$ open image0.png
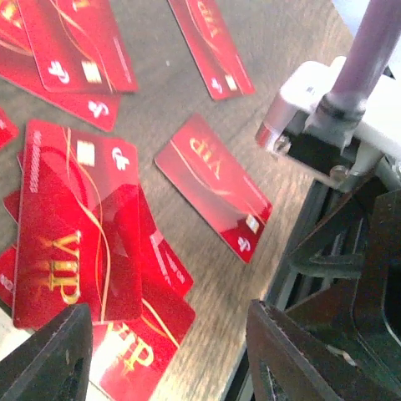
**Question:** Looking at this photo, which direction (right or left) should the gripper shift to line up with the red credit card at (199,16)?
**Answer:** right

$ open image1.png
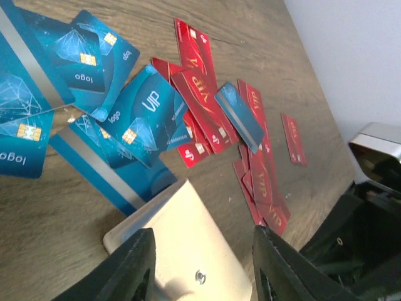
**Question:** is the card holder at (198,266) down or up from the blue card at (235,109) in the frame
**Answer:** down

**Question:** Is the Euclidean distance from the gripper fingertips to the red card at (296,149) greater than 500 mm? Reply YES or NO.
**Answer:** NO.

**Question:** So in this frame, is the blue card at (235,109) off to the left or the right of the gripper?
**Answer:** right

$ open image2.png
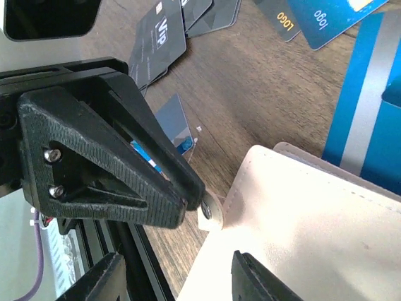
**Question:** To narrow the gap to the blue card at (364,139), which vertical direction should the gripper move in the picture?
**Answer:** up

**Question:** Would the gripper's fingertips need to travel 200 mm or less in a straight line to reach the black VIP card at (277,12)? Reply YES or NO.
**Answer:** YES.

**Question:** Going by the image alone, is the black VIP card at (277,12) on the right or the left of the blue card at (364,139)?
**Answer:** left

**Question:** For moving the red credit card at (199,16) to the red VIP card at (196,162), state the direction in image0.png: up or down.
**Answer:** down

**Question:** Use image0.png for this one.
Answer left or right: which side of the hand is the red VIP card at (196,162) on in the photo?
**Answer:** right

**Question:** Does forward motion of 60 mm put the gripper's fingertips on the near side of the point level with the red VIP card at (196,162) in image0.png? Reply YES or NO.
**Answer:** YES.

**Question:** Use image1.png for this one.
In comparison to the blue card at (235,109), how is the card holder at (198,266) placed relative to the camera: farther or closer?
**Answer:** closer

